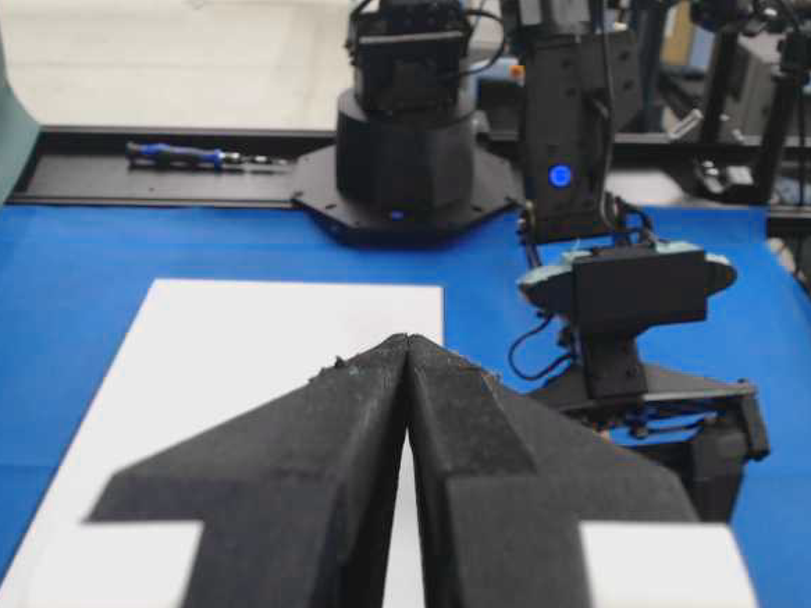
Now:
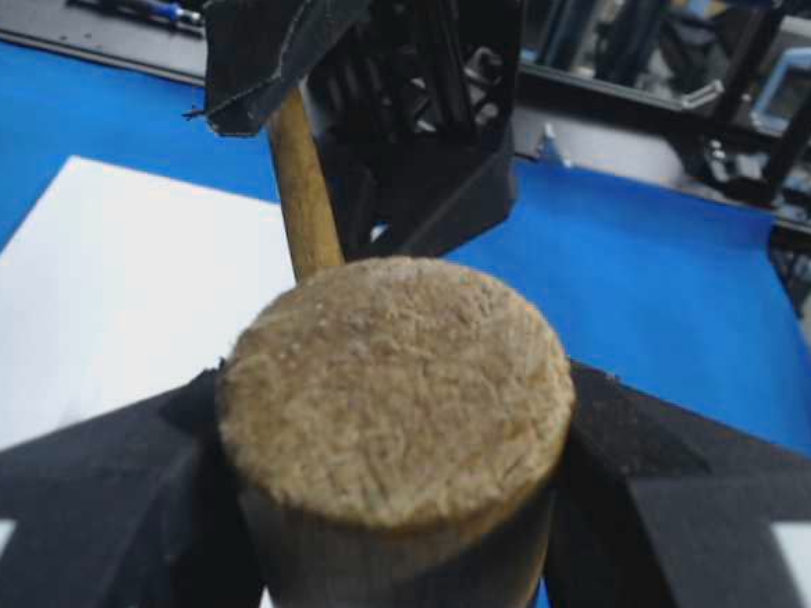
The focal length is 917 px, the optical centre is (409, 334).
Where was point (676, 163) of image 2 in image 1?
[674, 186]
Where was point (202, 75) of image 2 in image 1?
[249, 199]
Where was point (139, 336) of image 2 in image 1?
[233, 403]
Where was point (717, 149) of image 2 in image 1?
[710, 168]
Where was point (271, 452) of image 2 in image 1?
moved
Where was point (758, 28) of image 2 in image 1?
[718, 53]
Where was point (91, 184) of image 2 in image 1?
[173, 298]
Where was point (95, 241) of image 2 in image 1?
[184, 340]
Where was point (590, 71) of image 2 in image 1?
hidden
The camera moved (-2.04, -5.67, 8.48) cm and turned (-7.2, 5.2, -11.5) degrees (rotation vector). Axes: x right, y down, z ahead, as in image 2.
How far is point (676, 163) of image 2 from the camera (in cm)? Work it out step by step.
Same point in image 1: (674, 186)
Lens distortion: small
With the camera's turn undone = (674, 186) rotated by (7.2, -5.2, 11.5) degrees = (627, 119)
Shift in x = 627 - 676 = -49 px
Pixels from centre = 627 - 409 = 218 px
Depth = (focal length × move right - pixels from centre × move ahead) / shift = (917 × (-2.04) - 218 × 8.48) / (-49) = (-1870.68 - 1848.64) / (-49) = -3719.32 / (-49) = 75.9 cm
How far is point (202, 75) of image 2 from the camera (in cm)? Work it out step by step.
Same point in image 1: (249, 199)
Lens distortion: small
With the camera's turn undone = (249, 199) rotated by (7.2, -5.2, 11.5) degrees = (200, 36)
Shift in y = 36 - 75 = -39 px
Pixels from centre = 36 - 334 = -298 px
Depth = (focal length × move down - pixels from centre × move ahead) / shift = (917 × (-5.67) - (-298) × 8.48) / (-39) = (-5199.39 - (-2527.04)) / (-39) = -2672.35 / (-39) = 68.5 cm
